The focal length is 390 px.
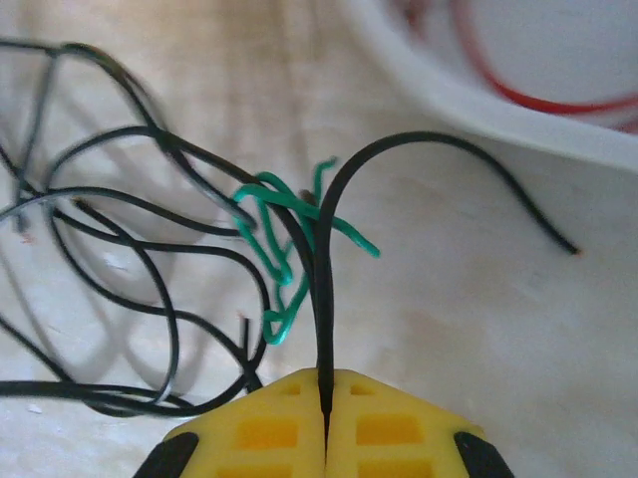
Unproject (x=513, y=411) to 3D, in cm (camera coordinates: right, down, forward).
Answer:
(7.3, 6.3, 14.6)

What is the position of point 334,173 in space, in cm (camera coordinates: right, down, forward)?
(0.6, -2.6, 14.5)

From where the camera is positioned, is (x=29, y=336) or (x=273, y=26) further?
(x=29, y=336)

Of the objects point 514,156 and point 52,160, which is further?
point 52,160

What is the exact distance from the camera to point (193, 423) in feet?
0.219

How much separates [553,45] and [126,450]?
0.230 metres

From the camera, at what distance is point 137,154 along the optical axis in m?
0.154

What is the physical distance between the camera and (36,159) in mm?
161

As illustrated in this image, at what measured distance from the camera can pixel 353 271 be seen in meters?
0.148

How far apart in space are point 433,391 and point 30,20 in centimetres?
21.4

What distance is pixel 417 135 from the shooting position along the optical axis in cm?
13.8

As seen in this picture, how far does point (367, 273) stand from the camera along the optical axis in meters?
0.148

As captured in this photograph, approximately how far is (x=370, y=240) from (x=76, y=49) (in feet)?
0.449

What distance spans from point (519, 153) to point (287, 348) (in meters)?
0.112

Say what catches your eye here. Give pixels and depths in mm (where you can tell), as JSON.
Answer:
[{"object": "thin red wire", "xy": [536, 103]}, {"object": "white tub", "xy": [478, 114], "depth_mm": 75}]

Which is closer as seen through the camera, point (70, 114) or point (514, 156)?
point (514, 156)

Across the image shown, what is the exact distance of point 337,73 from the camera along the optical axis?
0.461 ft

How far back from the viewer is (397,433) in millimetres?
71
